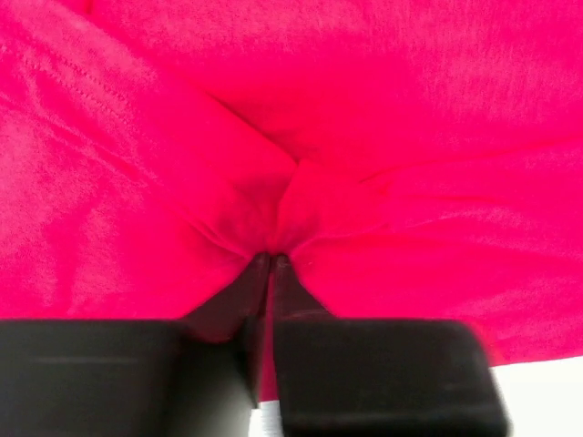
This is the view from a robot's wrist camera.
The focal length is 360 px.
[request] The point at (342, 96): more than 30 cm from the lens or not? True or false?
[reply] false
[request] The point at (321, 113) is how far from the camera?
[reply] about 14.1 cm
[request] Estimate how far from the lens the point at (373, 195) is.
[reply] about 15.0 cm
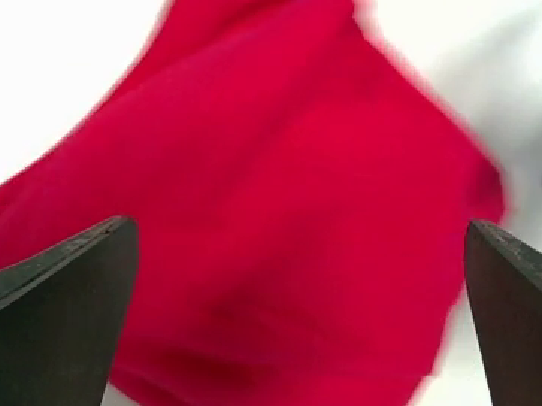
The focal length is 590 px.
[request] The point at (293, 405): more than 19 cm from the lens or not? True or false?
[reply] true
[request] The point at (342, 87) is how far from the camera?
[reply] about 30.0 cm
[request] Estimate how far from the lens the point at (412, 375) is.
[reply] about 32.3 cm
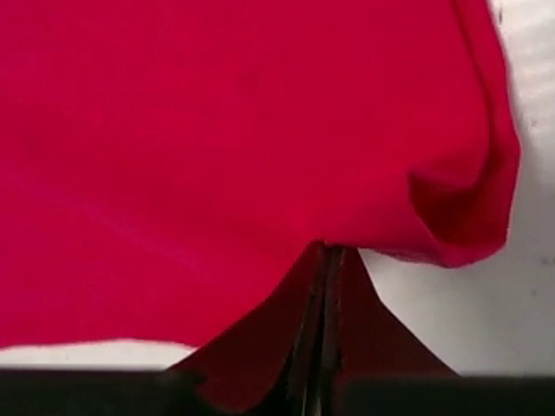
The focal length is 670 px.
[request] The point at (154, 281): more than 50 cm from the lens or not? True or false?
[reply] false
[request] The point at (112, 27) is how far from the camera?
[reply] about 19.4 cm
[request] Estimate how far from the lens the point at (484, 235) is.
[reply] about 16.6 cm
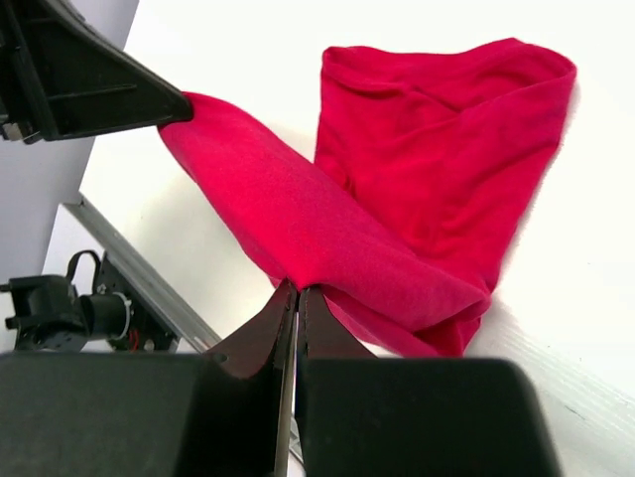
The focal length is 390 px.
[request] The point at (113, 303): more than 30 cm from the lens or not? True or false?
[reply] true
[request] The point at (543, 144) is how far from the camera?
[reply] about 26.3 cm
[request] Estimate how far from the lens the point at (132, 241) is.
[reply] about 57.7 cm
